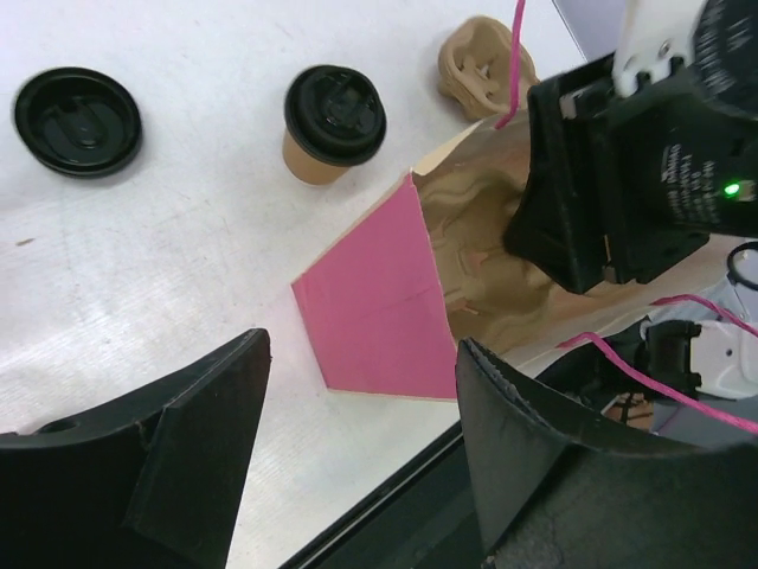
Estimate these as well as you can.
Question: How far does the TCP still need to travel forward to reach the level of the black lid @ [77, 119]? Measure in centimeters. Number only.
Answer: 26.7

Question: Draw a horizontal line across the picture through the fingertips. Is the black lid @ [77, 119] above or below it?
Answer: above

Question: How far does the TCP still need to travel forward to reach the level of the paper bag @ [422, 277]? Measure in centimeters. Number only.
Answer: 5.6

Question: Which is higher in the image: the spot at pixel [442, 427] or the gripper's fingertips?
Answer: the gripper's fingertips

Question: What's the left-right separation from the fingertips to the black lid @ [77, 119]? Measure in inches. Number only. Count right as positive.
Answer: -9.8

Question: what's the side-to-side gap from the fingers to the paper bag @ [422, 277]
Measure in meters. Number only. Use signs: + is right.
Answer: +0.025

